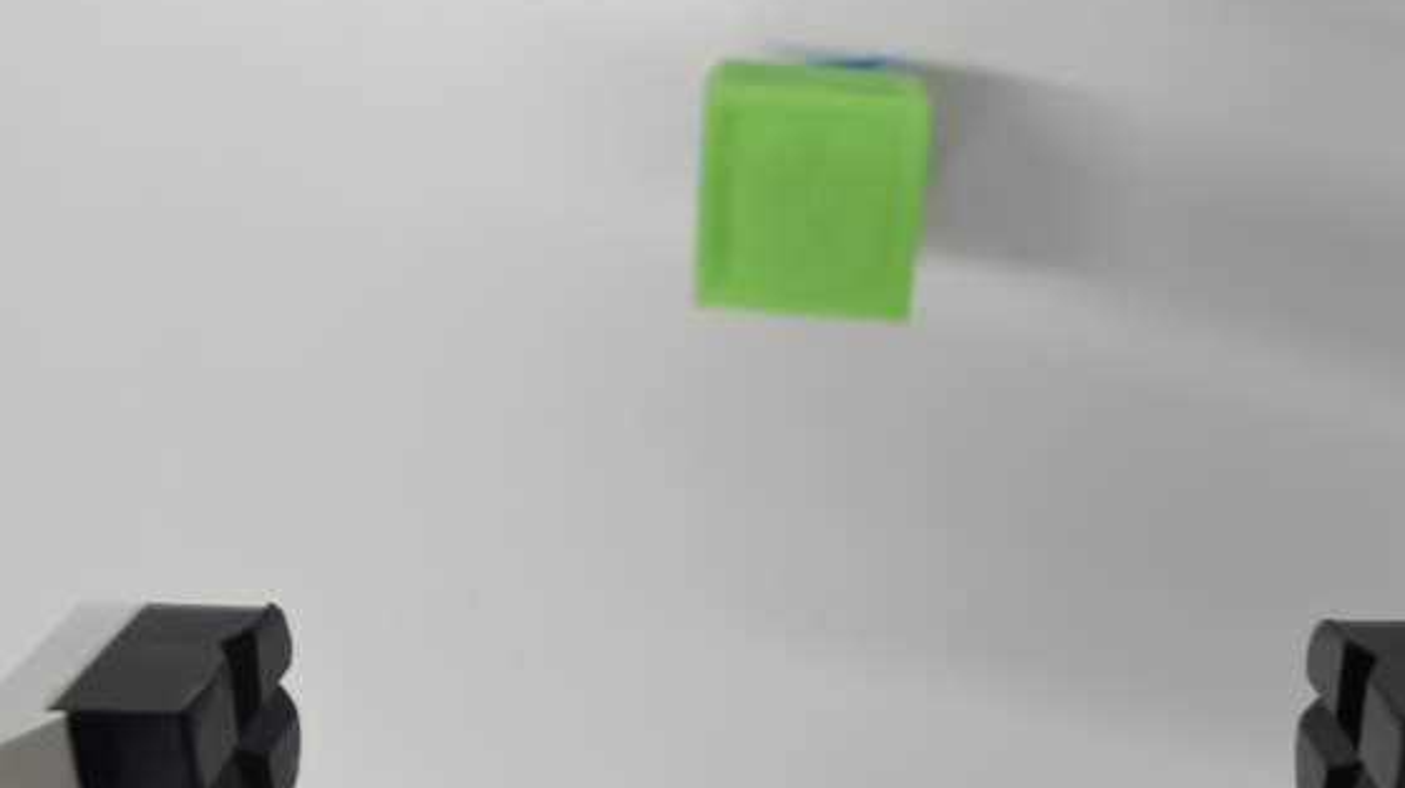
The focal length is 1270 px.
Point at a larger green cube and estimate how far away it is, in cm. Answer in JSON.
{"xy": [814, 174], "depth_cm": 30.3}
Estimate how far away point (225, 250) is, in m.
0.418
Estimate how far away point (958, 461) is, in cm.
43.6
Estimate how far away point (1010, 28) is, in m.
0.393
